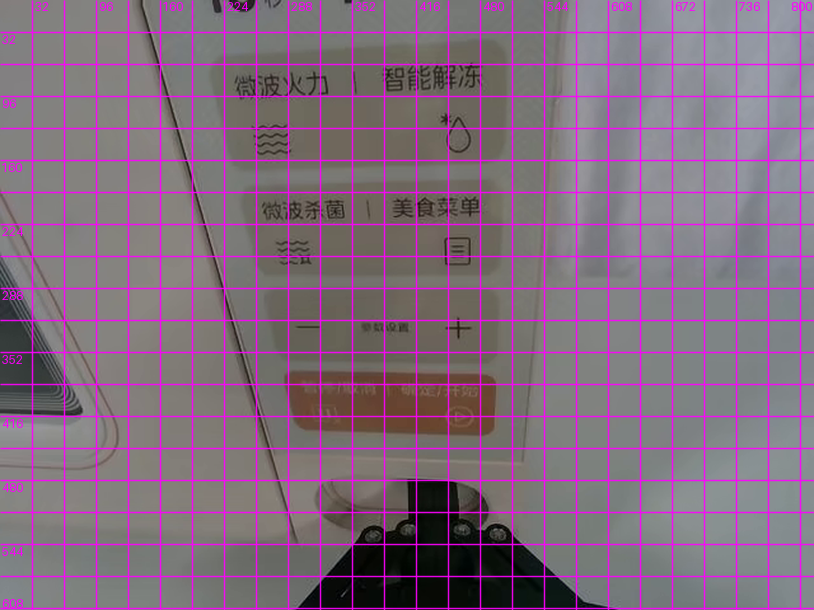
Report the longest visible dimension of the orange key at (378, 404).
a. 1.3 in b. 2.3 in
b
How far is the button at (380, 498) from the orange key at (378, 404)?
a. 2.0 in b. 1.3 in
a
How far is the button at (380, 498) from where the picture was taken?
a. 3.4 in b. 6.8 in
b
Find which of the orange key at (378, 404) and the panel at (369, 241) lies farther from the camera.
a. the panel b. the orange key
b
